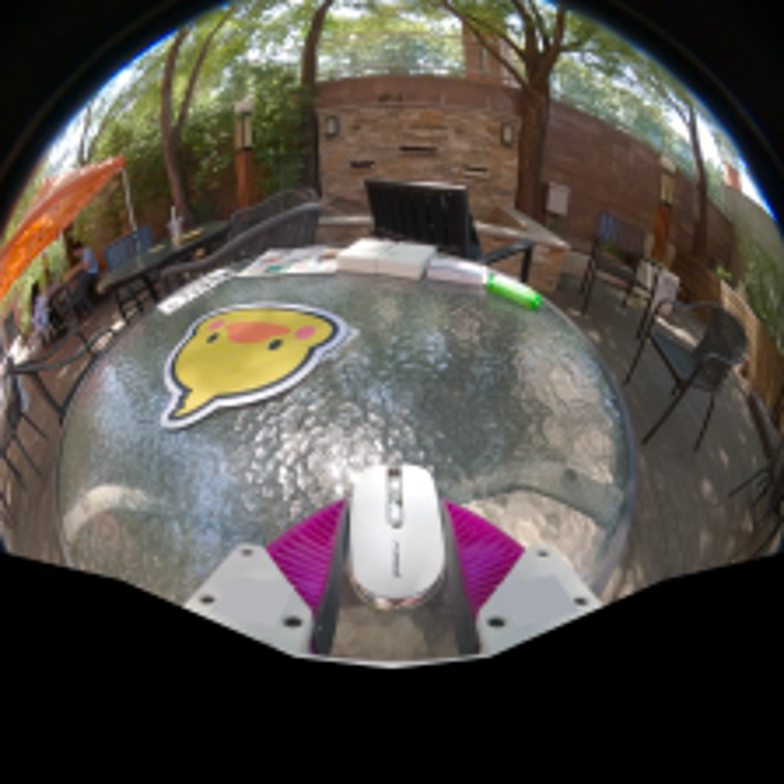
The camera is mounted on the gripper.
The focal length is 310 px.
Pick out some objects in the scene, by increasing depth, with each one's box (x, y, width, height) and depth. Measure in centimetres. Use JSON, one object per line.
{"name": "yellow bird mouse pad", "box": [161, 304, 185, 126], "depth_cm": 32.7}
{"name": "green highlighter", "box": [486, 273, 56, 35], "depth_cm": 45.0}
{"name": "white box", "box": [378, 242, 60, 38], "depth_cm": 48.8}
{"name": "white box", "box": [336, 238, 56, 35], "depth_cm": 49.6}
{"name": "black metal chair", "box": [161, 203, 161, 91], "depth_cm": 83.1}
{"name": "black metal chair", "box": [364, 178, 168, 102], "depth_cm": 88.1}
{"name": "black metal chair", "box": [228, 189, 90, 53], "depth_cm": 194.3}
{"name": "black metal chair", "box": [581, 214, 70, 101], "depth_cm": 289.8}

